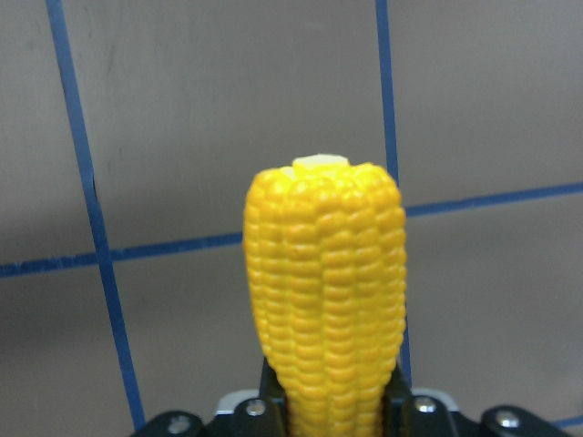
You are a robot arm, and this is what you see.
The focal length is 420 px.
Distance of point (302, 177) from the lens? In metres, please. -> In this image, the depth of point (302, 177) is roughly 0.115 m.
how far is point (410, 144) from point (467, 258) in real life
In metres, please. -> The 3D distance between point (467, 258) and point (410, 144) comes to 0.119 m.
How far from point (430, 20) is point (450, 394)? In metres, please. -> A straight line from point (450, 394) to point (430, 20) would be 0.339 m long.
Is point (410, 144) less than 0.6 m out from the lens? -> Yes.
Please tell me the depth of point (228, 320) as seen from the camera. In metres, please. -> Relative to the camera, point (228, 320) sits at a depth of 0.350 m.
